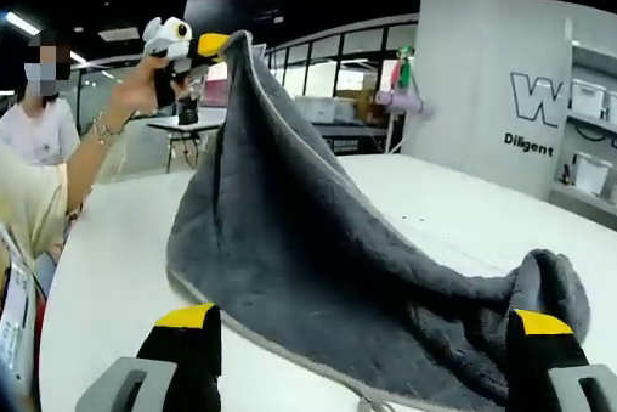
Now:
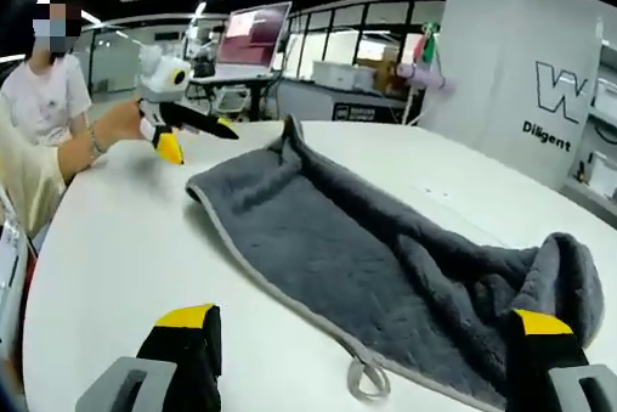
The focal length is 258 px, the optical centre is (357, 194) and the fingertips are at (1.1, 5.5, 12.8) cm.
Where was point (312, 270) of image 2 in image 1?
[307, 321]
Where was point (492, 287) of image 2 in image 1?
[479, 313]
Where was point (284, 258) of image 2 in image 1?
[277, 313]
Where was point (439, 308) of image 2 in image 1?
[431, 343]
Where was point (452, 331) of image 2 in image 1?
[447, 361]
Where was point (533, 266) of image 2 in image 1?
[515, 288]
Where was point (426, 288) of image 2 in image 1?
[417, 325]
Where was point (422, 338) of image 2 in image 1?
[420, 369]
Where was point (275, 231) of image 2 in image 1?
[264, 287]
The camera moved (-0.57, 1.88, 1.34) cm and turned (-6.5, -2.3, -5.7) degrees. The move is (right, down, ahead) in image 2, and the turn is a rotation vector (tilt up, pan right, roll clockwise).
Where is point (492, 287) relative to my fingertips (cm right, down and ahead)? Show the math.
Same point in image 1: (479, 313)
Lens distortion: too large to triangulate
Depth ≈ 19.3 cm
Right of the camera ≈ 11.8 cm
Down from the camera ≈ 8.1 cm
From the fingertips = (right, down, depth) - fingertips = (11.8, 8.1, 19.3) - (1.1, 5.5, 12.8) = (10.7, 2.6, 6.5) cm
Between the fingers? no
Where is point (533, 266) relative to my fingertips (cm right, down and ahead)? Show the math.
Same point in image 1: (515, 288)
Lens distortion: too large to triangulate
Depth ≈ 18.1 cm
Right of the camera ≈ 15.4 cm
Down from the camera ≈ 6.3 cm
From the fingertips = (right, down, depth) - fingertips = (15.4, 6.3, 18.1) - (1.1, 5.5, 12.8) = (14.3, 0.8, 5.3) cm
Between the fingers? no
